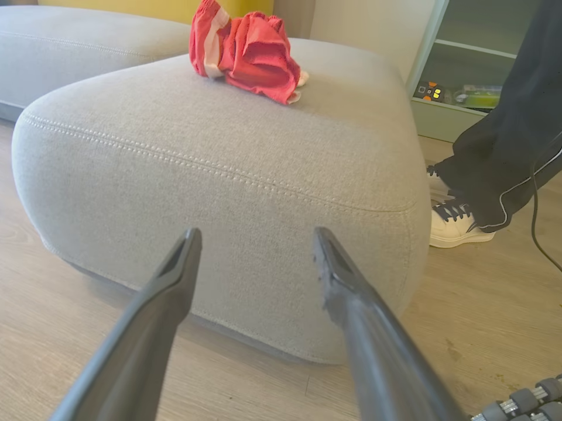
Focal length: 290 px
In this picture, how far from the camera is the grey seat at pixel (219, 176)?
[A] 28.4 centimetres
[B] 17.3 centimetres
A
Depth estimate for pixel (26, 275), please.
[A] 107.8 centimetres
[B] 52.5 centimetres
B
If I'm looking through this camera, how far away is pixel (75, 364)?
[A] 247.5 centimetres
[B] 75.9 centimetres
[C] 42.0 centimetres
[D] 137.0 centimetres
C
I want to know how far pixel (105, 92) is from the camera.
[A] 54.5 centimetres
[B] 35.3 centimetres
B
Let me know the depth of pixel (175, 305).
[A] 15.4 centimetres
[B] 8.1 centimetres
[C] 2.2 centimetres
[D] 4.3 centimetres
B
Range to pixel (311, 275)?
[A] 29.1 centimetres
[B] 45.2 centimetres
A
Measure the straight-line distance from the grey seat at pixel (219, 176) to pixel (311, 275).
[A] 24.4 centimetres
[B] 44.1 centimetres
[C] 13.5 centimetres
C
